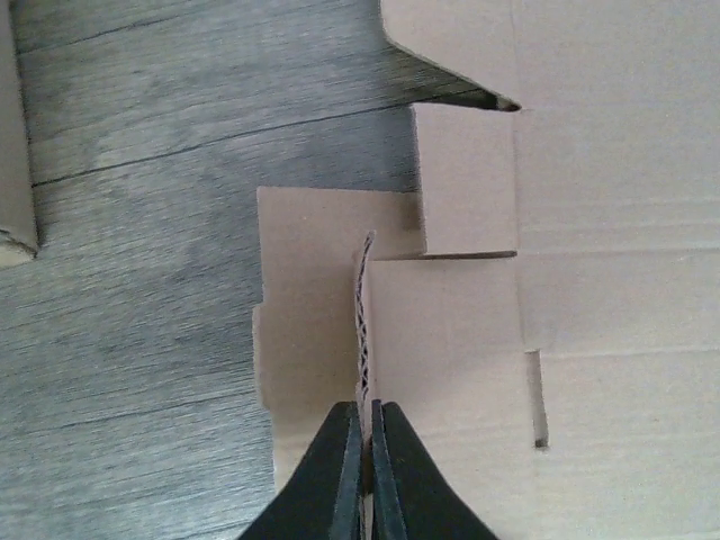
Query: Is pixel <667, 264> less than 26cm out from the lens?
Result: yes
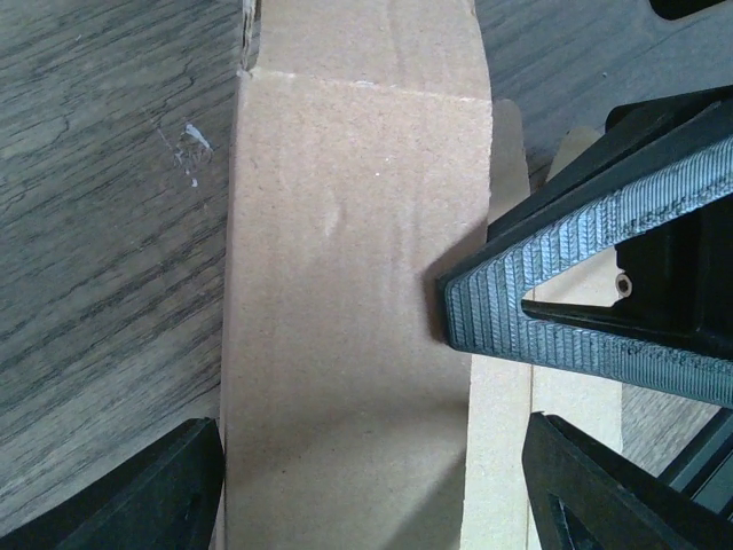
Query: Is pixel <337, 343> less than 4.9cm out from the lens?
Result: no
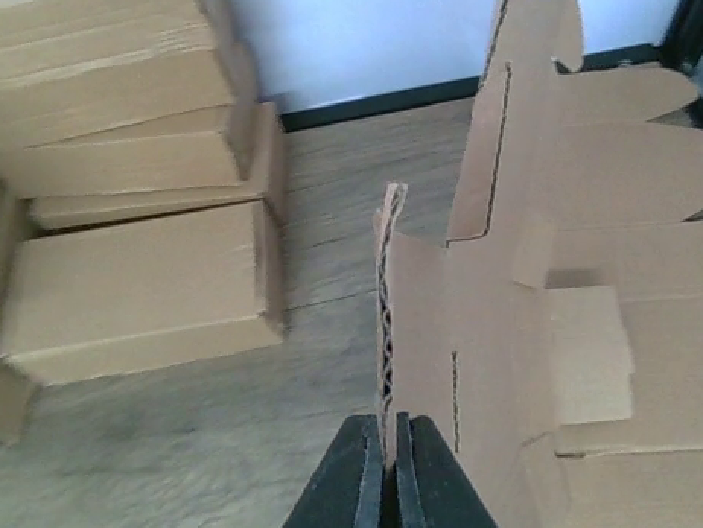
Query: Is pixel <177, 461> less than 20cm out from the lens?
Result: no
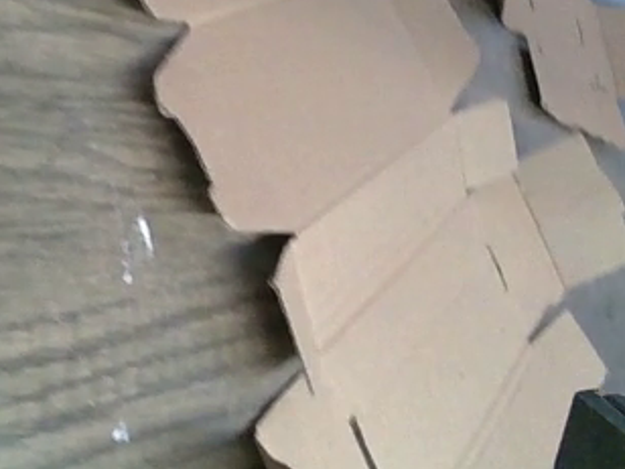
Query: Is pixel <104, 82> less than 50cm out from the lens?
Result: yes
